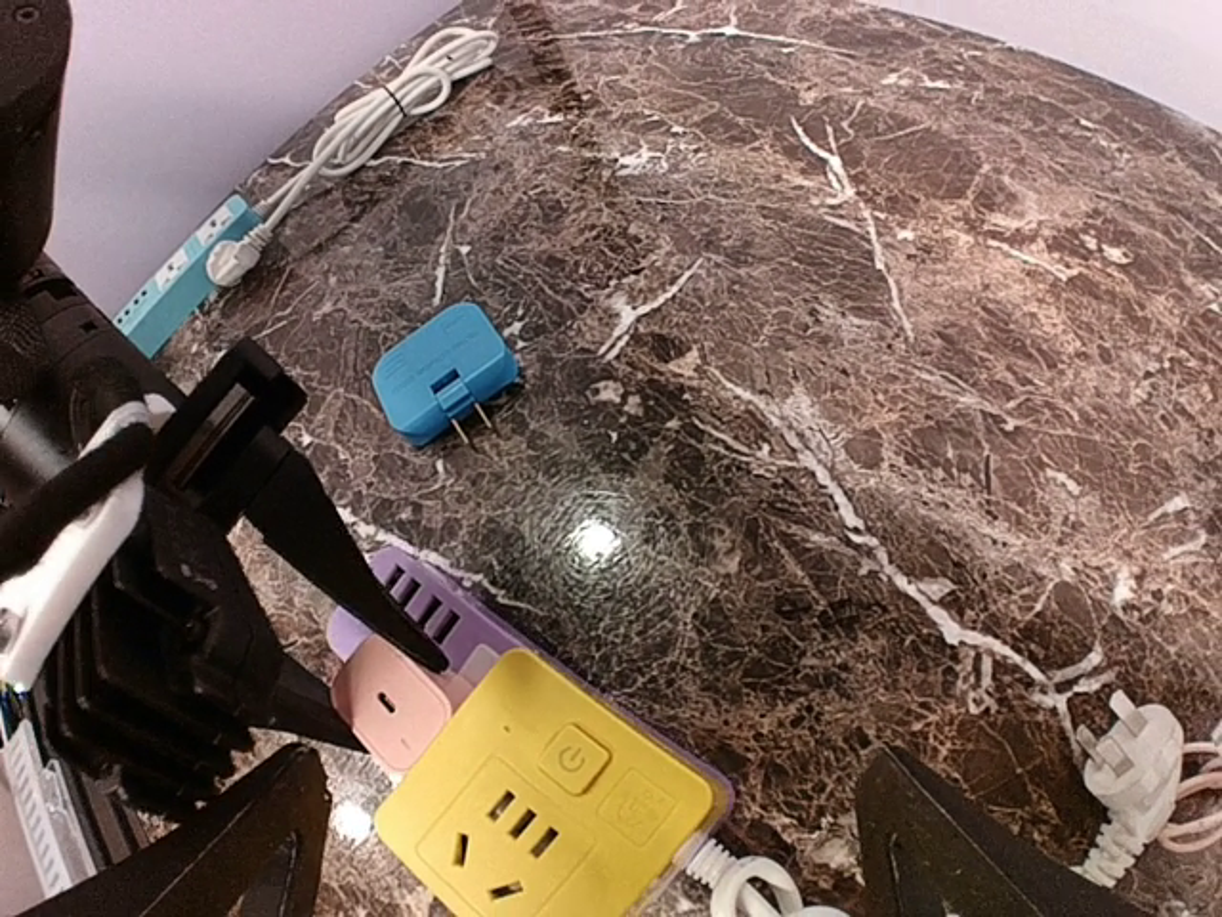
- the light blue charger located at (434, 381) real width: 6.5cm
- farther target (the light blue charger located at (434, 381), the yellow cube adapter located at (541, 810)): the light blue charger
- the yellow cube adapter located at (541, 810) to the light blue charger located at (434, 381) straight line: 21.3cm
